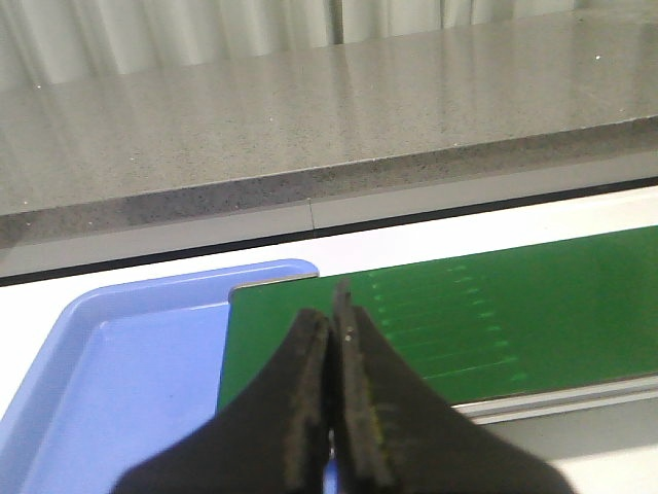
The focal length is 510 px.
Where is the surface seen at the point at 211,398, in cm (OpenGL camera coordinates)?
(-9.8, -14.2, -42.0)

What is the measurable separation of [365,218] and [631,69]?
0.447 m

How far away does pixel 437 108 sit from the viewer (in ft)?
2.245

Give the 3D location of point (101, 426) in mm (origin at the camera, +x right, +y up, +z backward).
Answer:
(-184, -161, -412)

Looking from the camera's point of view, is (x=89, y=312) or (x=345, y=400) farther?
(x=89, y=312)

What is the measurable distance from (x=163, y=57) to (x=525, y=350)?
100.0 centimetres

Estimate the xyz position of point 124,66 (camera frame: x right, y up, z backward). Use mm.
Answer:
(-438, 342, -1093)

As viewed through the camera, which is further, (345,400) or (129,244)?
(129,244)

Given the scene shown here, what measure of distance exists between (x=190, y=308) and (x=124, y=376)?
9.2 centimetres

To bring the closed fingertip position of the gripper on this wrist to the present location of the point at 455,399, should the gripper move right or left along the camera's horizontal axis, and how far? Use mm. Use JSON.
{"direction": "right", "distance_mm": 79}

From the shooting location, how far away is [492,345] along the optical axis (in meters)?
0.349

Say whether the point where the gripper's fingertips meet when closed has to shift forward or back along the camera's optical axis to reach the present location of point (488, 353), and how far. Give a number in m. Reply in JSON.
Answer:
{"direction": "forward", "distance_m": 0.227}

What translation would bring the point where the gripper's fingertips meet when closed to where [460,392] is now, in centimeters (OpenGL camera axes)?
(8.2, -7.1, -20.4)

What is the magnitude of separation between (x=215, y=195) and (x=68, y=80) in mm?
729

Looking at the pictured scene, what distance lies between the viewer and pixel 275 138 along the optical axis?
26.21 inches

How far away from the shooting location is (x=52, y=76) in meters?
1.088

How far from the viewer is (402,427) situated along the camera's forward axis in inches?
2.55

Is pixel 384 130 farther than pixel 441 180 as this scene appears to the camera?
Yes

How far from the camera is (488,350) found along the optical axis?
1.136ft

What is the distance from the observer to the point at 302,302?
16.20 inches

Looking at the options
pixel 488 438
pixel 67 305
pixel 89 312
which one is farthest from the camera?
pixel 67 305

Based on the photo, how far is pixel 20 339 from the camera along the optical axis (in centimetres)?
51.9

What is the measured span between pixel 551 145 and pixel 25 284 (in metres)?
0.633

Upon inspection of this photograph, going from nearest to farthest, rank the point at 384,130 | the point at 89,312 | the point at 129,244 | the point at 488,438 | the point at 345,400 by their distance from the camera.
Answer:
the point at 488,438 < the point at 345,400 < the point at 89,312 < the point at 129,244 < the point at 384,130

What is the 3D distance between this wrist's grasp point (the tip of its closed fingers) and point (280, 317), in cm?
28.8

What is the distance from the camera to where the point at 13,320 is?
54.7 centimetres

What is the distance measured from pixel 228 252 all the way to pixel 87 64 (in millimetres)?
725
